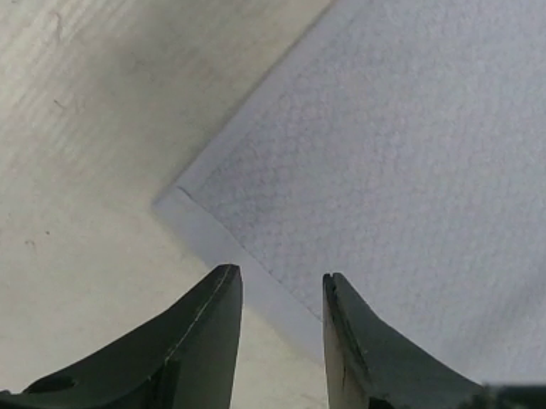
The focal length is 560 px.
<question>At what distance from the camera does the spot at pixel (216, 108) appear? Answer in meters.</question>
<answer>0.178 meters</answer>
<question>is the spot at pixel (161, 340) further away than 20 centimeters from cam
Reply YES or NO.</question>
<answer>NO</answer>
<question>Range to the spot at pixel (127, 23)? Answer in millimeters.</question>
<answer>165 millimeters</answer>
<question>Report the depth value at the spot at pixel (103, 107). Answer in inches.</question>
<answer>6.8 inches</answer>
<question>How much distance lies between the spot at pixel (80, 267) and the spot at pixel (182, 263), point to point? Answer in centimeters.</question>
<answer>3.4 centimeters</answer>
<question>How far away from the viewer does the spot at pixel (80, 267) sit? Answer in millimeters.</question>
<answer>192 millimeters</answer>
